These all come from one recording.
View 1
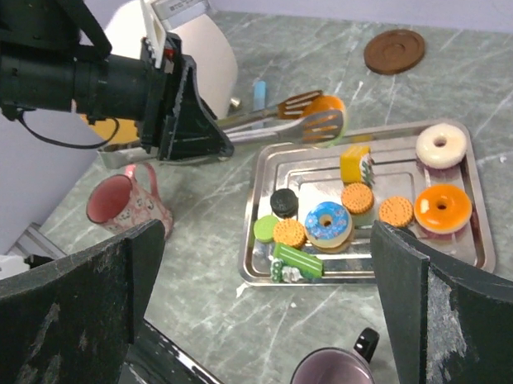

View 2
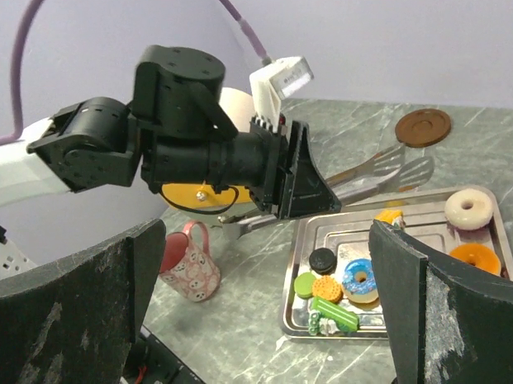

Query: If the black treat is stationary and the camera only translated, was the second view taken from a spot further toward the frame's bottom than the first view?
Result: No.
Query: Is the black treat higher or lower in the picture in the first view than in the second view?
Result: Higher.
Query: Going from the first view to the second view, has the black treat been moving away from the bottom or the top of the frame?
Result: The top.
